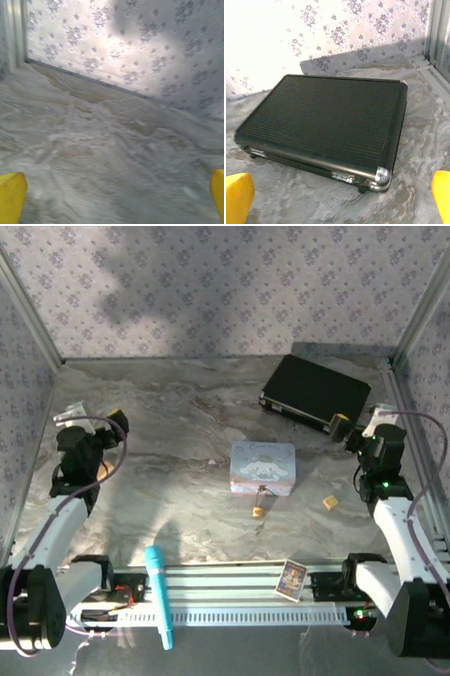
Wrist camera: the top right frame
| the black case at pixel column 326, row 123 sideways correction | 2.5 centimetres left |
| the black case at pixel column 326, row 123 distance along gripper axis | 20.5 centimetres |
